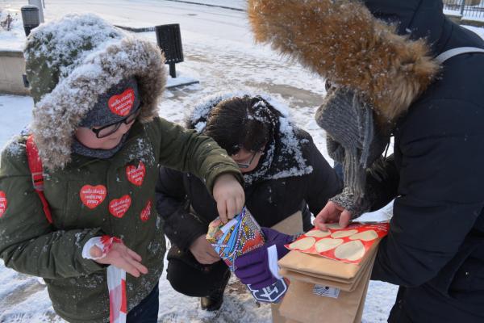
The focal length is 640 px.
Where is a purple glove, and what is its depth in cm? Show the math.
Pixel: (260, 260)
Endpoints: (244, 283), (283, 233)
Span in pixels = √((283 - 244)² + (283 - 233)²) = 63 px
Physical span ≈ 15.1 cm
Depth = focal length · physical span / span in pixels = 640 · 15.1 / 63 = 153.4 cm
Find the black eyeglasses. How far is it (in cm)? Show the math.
Pixel: (115, 125)
Endpoints: (96, 135), (140, 111)
Span in pixels = √((140 - 96)² + (135 - 111)²) = 50 px
Physical span ≈ 11.1 cm
Depth = focal length · physical span / span in pixels = 640 · 11.1 / 50 = 142.1 cm
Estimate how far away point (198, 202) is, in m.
1.969
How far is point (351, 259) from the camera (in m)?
1.311
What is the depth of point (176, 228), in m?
1.937
